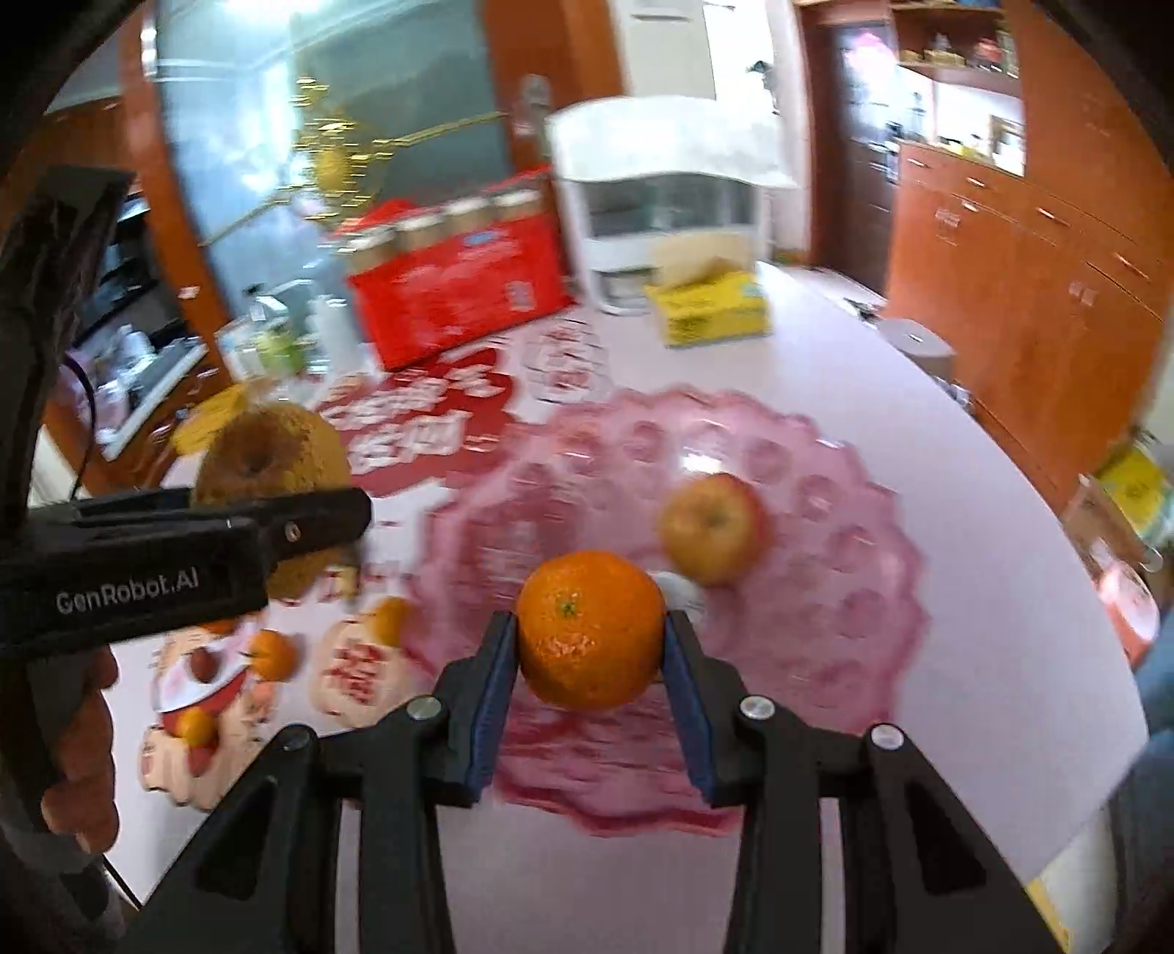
To reach the large orange near 588,610, does the pink tray near 821,630 need to go left or right, judging by the image?

left

To place the pink tray near 821,630 at the white appliance near 642,166, which direction across the image would it travel, left or right?

left

Would a robot that picked up the white appliance near 642,166 and carried it to the pink tray near 821,630 need to move it farther from the camera or closer to the camera?

closer

Judging by depth from the camera, is the pink tray near 821,630 farther or closer than the large orange near 588,610?

farther

Does the large orange near 588,610 have a width larger than 5.8 cm?

no

Relative to the photo, should the pink tray near 821,630 be pushed down or up so it arrives at the white appliance near 642,166?

up

Against the large orange near 588,610, is the white appliance near 642,166 down or up in the picture?

up

